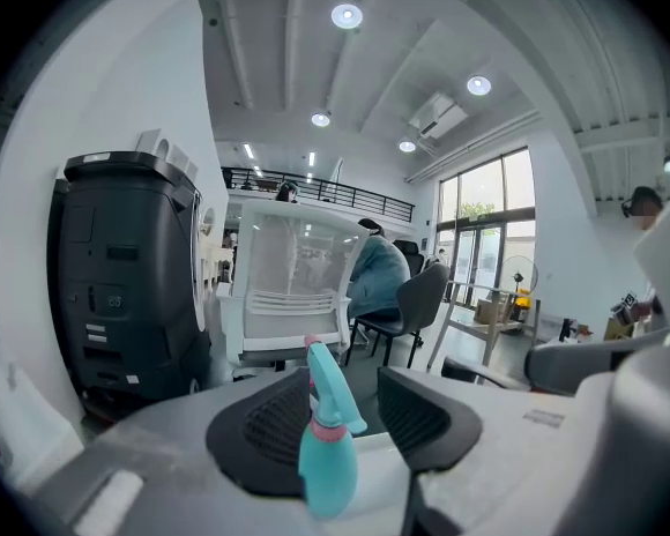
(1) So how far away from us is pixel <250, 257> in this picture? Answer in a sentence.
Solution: In this image, the depth of pixel <250, 257> is roughly 49.6 cm.
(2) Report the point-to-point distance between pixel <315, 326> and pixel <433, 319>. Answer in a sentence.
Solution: In the real scene, pixel <315, 326> and pixel <433, 319> are separated by 77.9 cm, point to point.
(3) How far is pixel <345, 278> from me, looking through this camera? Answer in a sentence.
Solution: The depth of pixel <345, 278> is 70.3 cm.
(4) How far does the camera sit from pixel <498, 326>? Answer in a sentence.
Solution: Measured from the camera, pixel <498, 326> is 103.7 cm away.
